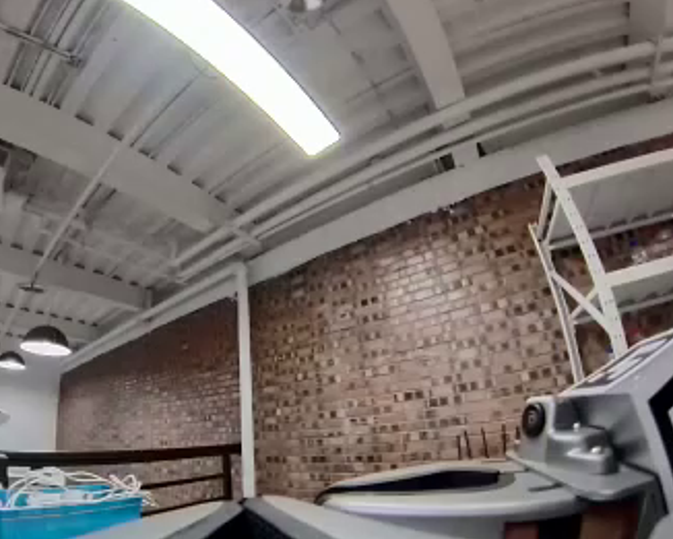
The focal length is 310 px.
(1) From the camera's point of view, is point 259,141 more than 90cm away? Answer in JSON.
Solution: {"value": true}
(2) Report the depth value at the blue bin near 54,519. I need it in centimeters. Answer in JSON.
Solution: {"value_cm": 34.1}
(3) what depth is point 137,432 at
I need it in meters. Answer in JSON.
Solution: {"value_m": 2.598}
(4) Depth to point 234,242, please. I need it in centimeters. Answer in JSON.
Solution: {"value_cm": 242.6}
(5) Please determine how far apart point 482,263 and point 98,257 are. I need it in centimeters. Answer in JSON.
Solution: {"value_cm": 336.8}
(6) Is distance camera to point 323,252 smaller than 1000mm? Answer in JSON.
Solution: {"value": false}
